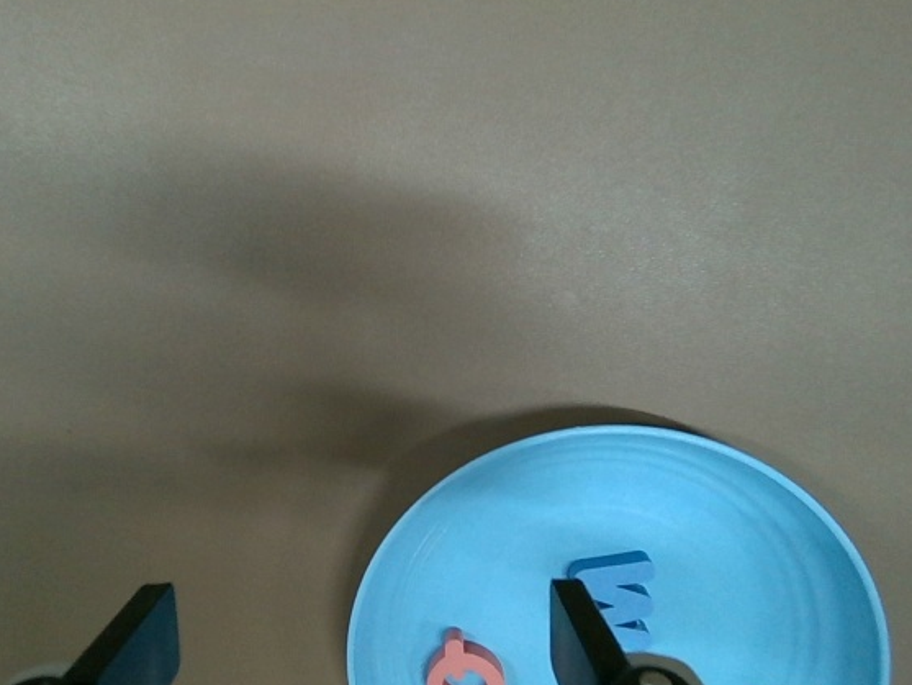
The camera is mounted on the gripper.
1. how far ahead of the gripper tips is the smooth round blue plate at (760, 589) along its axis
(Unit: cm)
To be level with the smooth round blue plate at (760, 589), the gripper must still advance 7.4 cm.
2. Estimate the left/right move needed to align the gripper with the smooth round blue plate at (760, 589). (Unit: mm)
The lateral move that lines the hand up with the smooth round blue plate at (760, 589) is 149 mm to the right.
